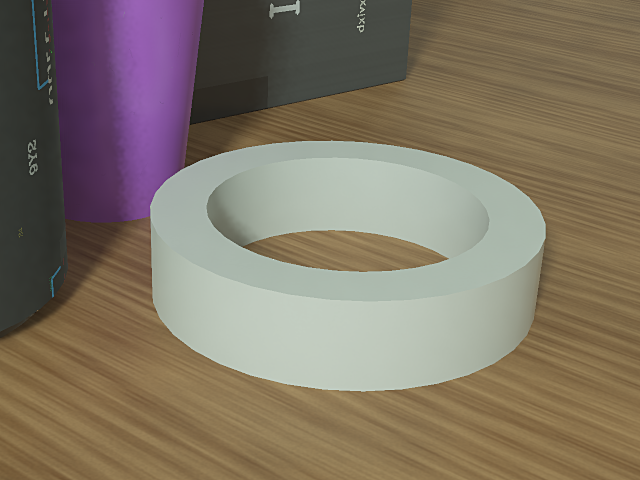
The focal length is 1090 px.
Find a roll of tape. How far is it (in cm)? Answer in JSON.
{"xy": [345, 308], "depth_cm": 24.8}
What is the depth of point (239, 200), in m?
0.32
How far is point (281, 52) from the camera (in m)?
0.44
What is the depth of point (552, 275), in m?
0.32
